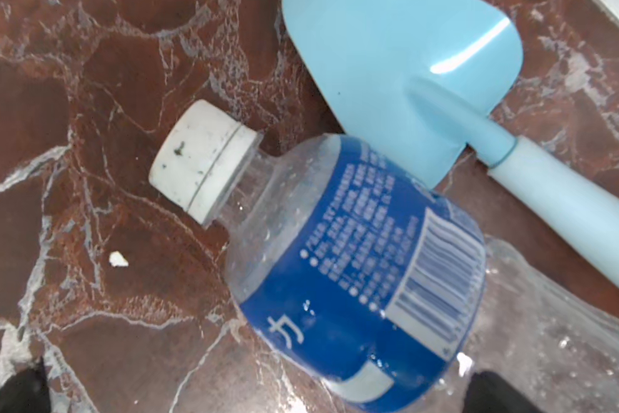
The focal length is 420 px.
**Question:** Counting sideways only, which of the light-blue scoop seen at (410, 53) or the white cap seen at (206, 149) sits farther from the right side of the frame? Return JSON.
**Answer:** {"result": "the white cap"}

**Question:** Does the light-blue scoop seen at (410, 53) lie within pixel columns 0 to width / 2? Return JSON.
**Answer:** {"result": "no"}

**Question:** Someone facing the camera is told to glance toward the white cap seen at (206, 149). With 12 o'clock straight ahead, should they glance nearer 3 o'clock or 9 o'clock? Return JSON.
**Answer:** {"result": "3 o'clock"}

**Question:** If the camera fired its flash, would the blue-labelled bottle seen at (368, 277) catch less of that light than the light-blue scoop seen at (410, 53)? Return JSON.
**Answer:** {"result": "no"}

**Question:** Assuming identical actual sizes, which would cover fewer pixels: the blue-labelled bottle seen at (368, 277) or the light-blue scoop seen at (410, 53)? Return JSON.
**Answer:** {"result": "the light-blue scoop"}

